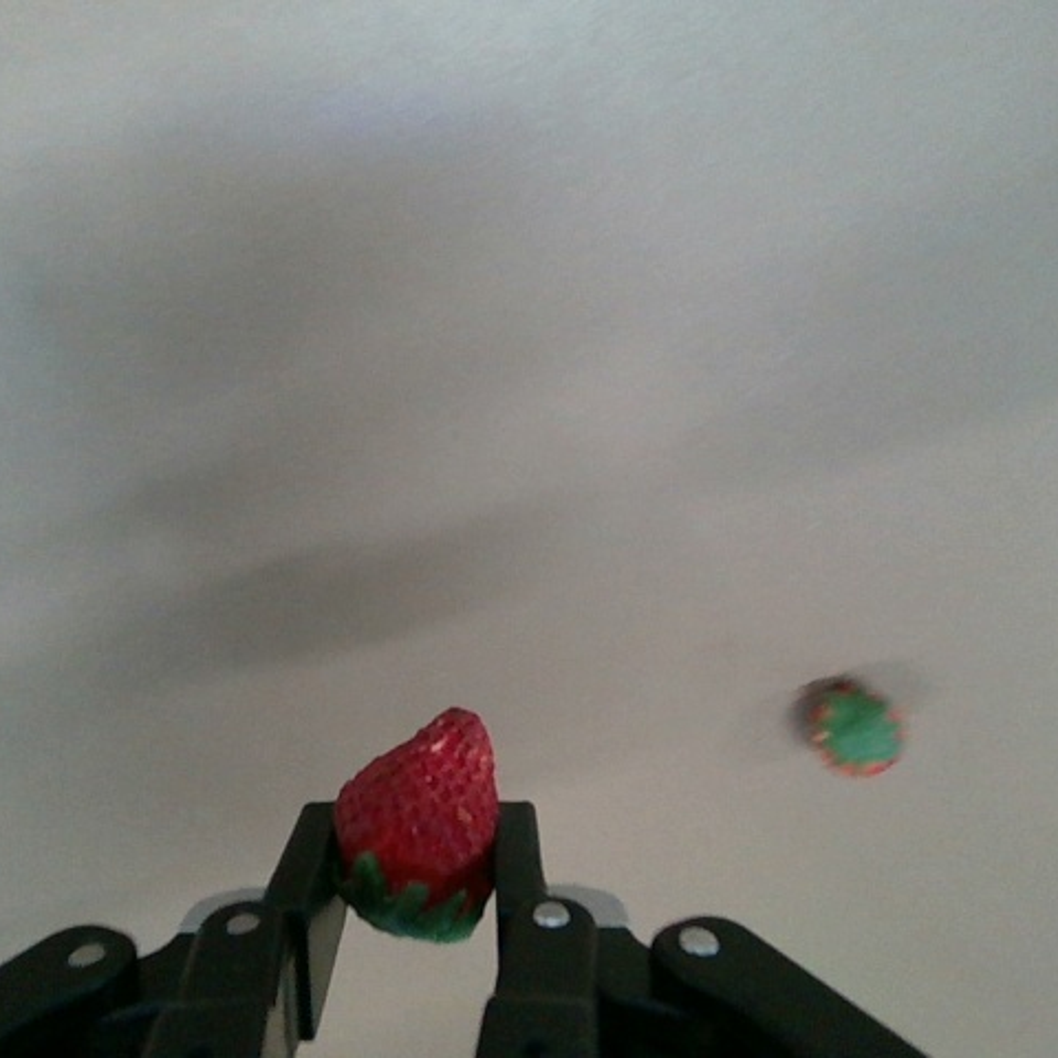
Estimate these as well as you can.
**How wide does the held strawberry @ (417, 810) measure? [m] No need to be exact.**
0.03 m.

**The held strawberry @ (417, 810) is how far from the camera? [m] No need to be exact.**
0.15 m.

